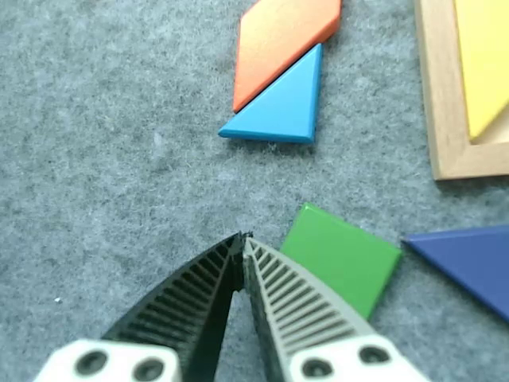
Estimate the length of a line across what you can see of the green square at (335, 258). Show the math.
Actual span ≈ 3.5 cm
Edges: (288, 234), (384, 284)
Apparent span = √((384 - 288)² + (284 - 234)²) = 108 px
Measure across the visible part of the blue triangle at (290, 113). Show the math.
Actual span ≈ 2.5 cm
Edges: (268, 87), (313, 139)
Apparent span = √((313 - 268)² + (139 - 87)²) = 69 px
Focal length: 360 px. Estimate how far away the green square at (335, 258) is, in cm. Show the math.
Depth = focal length × actual span / apparent span = 360 × 3.5 / 108 = 11.7 cm
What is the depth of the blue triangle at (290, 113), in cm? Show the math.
Depth = focal length × actual span / apparent span = 360 × 2.5 / 69 = 13.0 cm
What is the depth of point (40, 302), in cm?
14.8
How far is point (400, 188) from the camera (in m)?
0.125
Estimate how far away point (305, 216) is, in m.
0.122
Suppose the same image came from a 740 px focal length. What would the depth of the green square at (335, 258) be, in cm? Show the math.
Depth = focal length × actual span / apparent span = 740 × 3.5 / 108 = 24.0 cm
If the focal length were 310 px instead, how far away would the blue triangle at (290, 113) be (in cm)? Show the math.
Depth = focal length × actual span / apparent span = 310 × 2.5 / 69 = 11.2 cm
